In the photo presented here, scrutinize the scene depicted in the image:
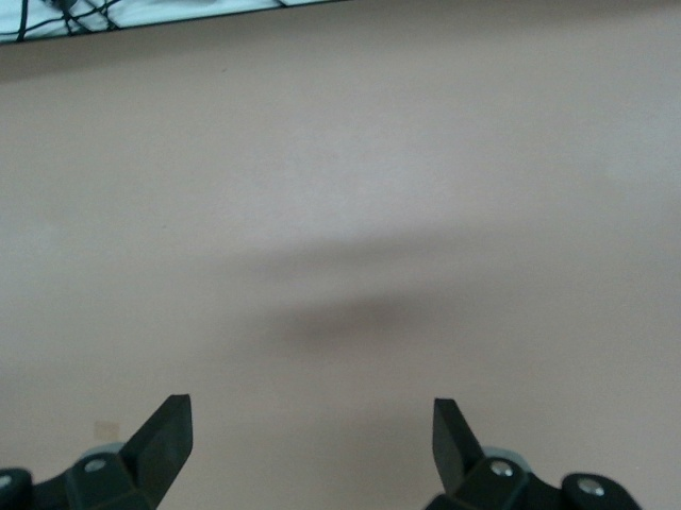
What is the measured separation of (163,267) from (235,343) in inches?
4.86

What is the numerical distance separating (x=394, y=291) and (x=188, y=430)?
1.169 feet

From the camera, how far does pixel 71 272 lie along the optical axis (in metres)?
0.48

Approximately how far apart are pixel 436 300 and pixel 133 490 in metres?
0.42

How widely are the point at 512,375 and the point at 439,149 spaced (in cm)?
28.4

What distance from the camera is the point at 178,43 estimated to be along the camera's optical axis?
45.7 centimetres

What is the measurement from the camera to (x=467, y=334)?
48.9cm

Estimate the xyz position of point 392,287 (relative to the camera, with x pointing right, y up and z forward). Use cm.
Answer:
(5.7, -3.6, 48.3)

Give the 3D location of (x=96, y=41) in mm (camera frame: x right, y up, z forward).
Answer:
(-276, 241, 456)

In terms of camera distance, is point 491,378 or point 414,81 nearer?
point 414,81

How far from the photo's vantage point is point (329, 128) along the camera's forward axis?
46.6cm

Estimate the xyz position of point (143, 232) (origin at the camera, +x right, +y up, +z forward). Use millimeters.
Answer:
(-233, 29, 477)

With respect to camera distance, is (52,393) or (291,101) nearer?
(291,101)

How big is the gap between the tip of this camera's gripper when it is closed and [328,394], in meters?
0.35

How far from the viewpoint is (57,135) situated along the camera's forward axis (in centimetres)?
46.6

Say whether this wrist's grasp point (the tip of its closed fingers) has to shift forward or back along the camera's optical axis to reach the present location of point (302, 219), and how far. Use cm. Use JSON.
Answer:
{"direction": "forward", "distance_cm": 31.2}

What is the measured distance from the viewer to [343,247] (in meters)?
0.48

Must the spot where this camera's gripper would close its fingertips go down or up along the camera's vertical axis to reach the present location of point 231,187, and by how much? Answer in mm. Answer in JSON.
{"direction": "up", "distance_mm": 139}

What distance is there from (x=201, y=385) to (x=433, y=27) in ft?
1.62

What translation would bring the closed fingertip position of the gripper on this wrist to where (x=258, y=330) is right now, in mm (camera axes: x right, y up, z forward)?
(-90, -28, 324)

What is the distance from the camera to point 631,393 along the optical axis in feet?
1.63

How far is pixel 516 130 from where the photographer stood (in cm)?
46.7

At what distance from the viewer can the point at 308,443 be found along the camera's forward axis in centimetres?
50.2

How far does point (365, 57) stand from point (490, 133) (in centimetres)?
16.5
